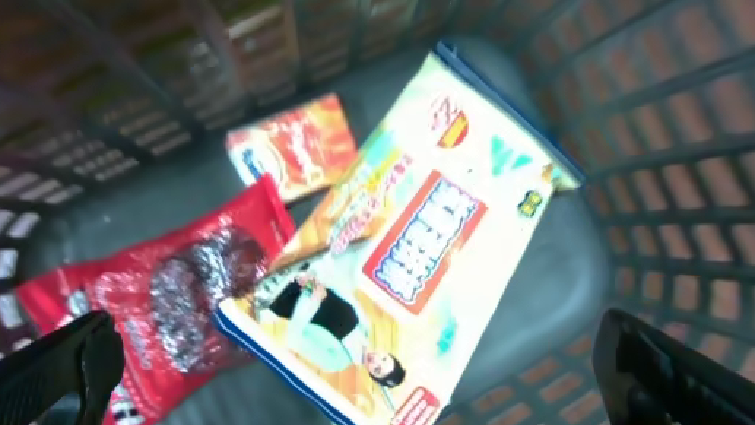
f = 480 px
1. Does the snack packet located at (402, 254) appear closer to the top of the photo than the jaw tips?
yes
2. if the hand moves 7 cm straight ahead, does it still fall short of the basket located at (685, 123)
yes
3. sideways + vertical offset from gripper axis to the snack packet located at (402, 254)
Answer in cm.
2.6 cm to the right, 9.8 cm down
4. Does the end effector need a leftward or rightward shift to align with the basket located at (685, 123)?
right
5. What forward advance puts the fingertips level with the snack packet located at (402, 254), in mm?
160 mm
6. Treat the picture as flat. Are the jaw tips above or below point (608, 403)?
above
